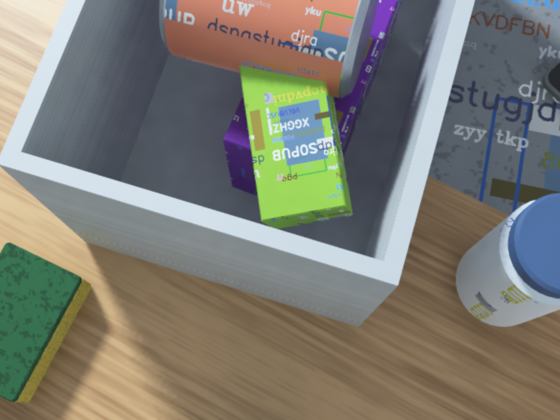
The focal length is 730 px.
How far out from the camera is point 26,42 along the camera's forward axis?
1.825 ft

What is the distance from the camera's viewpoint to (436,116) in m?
0.358

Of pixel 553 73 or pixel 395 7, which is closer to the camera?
pixel 395 7

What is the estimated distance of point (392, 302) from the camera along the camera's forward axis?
50.5cm

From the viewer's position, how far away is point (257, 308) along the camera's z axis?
1.651 ft

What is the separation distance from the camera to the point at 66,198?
0.383m

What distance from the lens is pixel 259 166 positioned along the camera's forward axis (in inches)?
15.61

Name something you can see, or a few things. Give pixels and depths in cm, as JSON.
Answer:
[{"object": "sponge", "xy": [15, 324], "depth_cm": 46.8}, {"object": "jar", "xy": [539, 261], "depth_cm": 38.2}]

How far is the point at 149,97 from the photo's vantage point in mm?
535

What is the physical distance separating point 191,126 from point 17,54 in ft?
0.486

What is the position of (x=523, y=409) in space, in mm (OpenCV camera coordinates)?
(160, 131, 486)

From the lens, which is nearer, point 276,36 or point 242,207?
point 276,36

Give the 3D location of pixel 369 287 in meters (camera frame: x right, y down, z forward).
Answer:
(0.044, 0.038, 0.361)

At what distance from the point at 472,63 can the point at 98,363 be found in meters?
0.348

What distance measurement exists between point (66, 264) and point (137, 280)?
0.170 feet

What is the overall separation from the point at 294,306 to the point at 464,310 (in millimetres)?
116

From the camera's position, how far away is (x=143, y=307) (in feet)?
1.650
